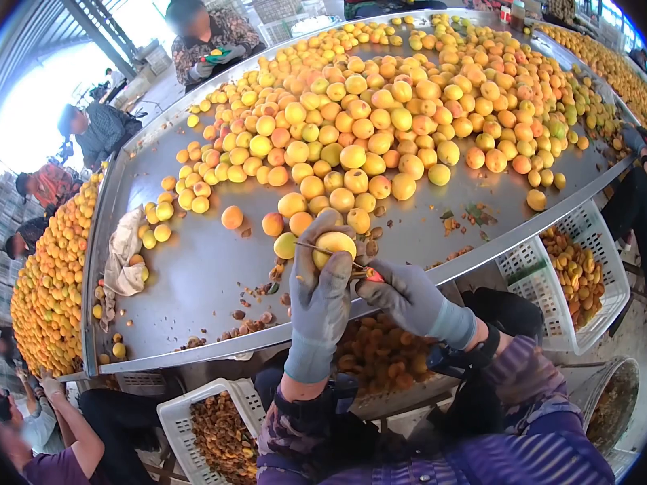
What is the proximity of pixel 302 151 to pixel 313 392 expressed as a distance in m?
0.41

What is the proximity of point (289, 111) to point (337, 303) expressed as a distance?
409mm

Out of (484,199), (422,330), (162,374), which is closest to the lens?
(422,330)

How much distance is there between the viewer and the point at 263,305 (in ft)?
1.40

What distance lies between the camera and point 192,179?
1.884 ft

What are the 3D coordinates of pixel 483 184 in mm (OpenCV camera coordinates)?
(310, -113, 400)

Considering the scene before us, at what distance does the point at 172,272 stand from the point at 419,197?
576mm

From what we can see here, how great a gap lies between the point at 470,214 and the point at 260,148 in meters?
0.45

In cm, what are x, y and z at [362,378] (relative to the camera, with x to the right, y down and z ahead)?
(10.4, 36.0, 58.1)

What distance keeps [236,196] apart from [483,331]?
1.858ft

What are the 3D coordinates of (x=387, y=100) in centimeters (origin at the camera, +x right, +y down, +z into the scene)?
(12.5, -27.6, 41.4)

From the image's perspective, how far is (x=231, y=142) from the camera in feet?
1.81

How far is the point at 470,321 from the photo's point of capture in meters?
0.23

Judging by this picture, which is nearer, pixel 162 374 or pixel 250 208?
pixel 250 208

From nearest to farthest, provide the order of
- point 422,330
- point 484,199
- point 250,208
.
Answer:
point 422,330, point 484,199, point 250,208

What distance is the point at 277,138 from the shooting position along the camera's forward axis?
1.664 feet

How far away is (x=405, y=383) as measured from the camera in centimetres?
49.1

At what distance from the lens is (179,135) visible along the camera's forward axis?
2.534 feet

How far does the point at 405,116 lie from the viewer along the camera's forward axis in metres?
0.42

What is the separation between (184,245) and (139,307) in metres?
0.23

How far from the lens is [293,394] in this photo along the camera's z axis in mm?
242

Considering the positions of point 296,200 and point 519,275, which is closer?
point 296,200

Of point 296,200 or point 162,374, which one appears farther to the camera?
point 162,374
